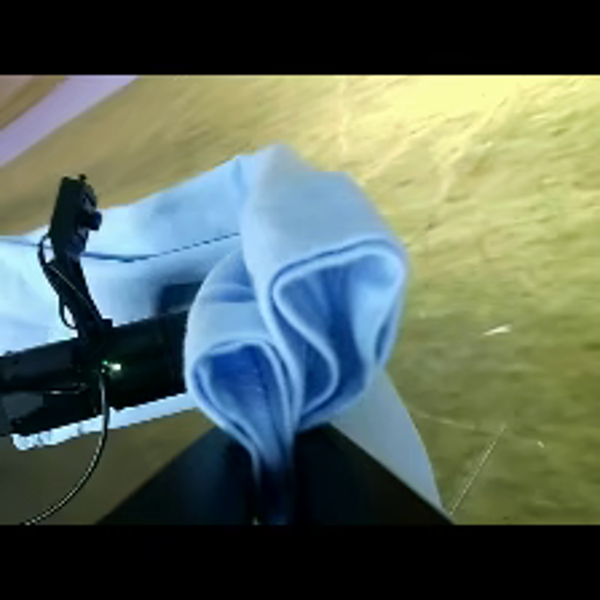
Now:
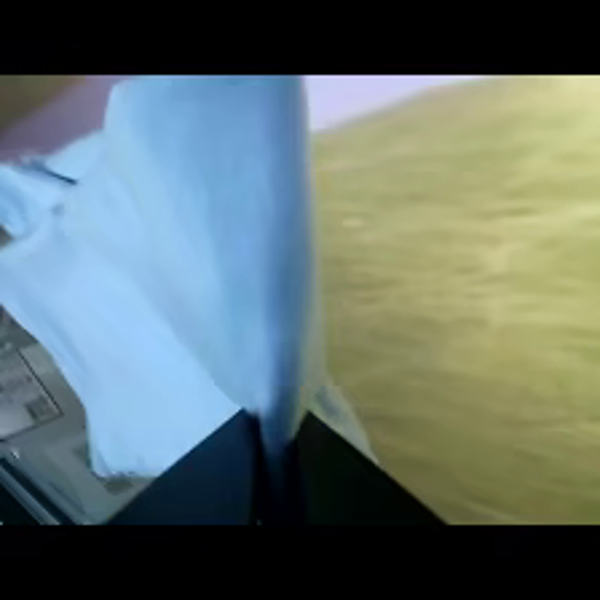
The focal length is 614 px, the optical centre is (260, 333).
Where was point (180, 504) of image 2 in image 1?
on the gripper
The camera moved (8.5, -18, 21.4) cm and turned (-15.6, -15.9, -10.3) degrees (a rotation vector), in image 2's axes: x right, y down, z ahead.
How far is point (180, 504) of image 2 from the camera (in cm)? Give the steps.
Match in image 1: it moves with the camera, so can't triangulate
Depth by eye ≈ 10.5 cm
